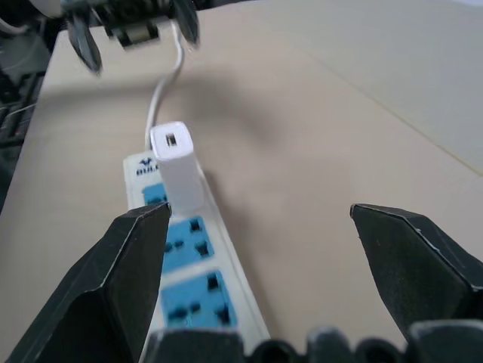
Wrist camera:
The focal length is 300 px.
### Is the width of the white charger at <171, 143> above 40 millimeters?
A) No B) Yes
A

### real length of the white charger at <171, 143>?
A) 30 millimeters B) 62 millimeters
B

